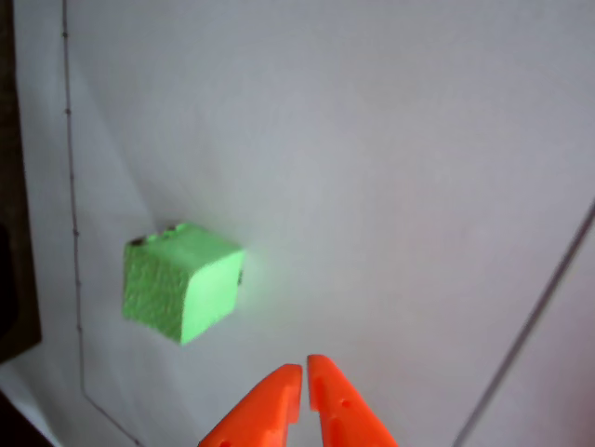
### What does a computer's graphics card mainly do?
It does the calculations needed to draw images and video on the screen.

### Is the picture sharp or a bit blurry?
A bit blurry.

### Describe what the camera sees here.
A green block with slightly rough faces sits on a pale, whitish surface, left of centre. Two orange-red gripper tips reach in from the bottom edge. There is a thin dotted line down the left side, a dark area at the far left and a dark diagonal line at the lower right.

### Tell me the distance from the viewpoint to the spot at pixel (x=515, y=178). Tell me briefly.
Close to 78 millimetres.

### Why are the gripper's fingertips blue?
They're not blue; they're orange-red.

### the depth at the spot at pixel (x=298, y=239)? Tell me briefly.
I'd say 115 millimetres.

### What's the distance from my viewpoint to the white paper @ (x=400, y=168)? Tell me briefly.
That's 92 millimetres.

